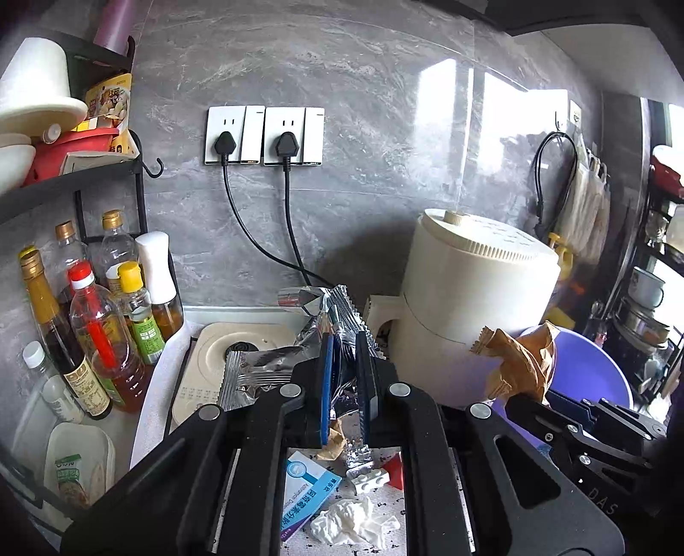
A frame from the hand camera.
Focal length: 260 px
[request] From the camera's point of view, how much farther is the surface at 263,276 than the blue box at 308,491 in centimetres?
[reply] 23.2
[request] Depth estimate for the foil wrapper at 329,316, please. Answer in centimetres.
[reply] 14.7
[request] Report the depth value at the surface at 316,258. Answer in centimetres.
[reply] 44.6
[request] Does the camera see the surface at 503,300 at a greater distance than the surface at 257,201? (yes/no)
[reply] No
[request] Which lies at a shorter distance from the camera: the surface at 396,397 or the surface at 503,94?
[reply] surface at 396,397
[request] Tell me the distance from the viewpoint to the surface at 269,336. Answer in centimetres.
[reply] 43.2
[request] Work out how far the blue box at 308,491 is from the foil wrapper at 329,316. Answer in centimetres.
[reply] 21.7
